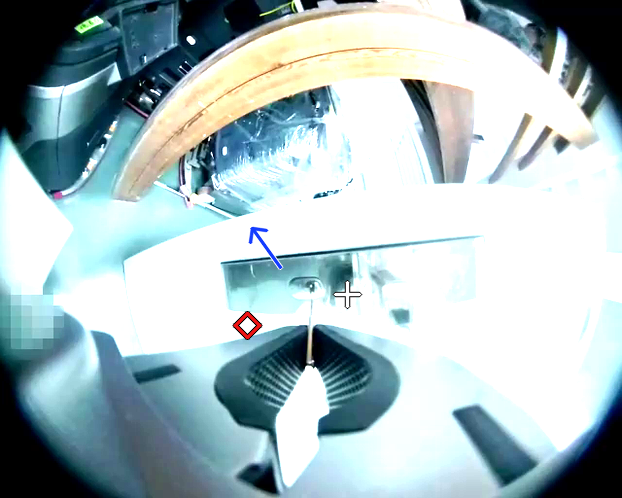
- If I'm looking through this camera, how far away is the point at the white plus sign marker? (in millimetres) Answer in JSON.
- {"answer_mm": 141}
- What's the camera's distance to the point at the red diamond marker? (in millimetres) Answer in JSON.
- {"answer_mm": 179}
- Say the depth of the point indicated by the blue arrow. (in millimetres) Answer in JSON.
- {"answer_mm": 176}
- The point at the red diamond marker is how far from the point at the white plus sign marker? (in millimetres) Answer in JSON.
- {"answer_mm": 143}
